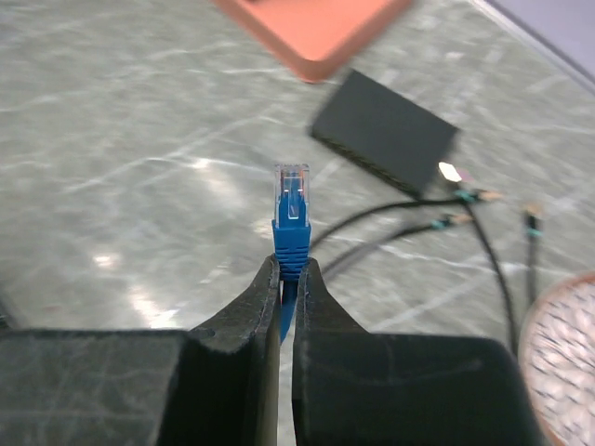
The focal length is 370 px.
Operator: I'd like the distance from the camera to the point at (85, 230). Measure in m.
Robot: 0.420 m
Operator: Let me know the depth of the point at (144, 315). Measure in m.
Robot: 0.397 m
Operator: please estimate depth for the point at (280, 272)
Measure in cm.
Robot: 12.5 cm
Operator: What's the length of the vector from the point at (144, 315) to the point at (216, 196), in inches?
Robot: 6.1 in
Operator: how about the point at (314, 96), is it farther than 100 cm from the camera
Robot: No
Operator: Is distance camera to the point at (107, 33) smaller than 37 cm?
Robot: No
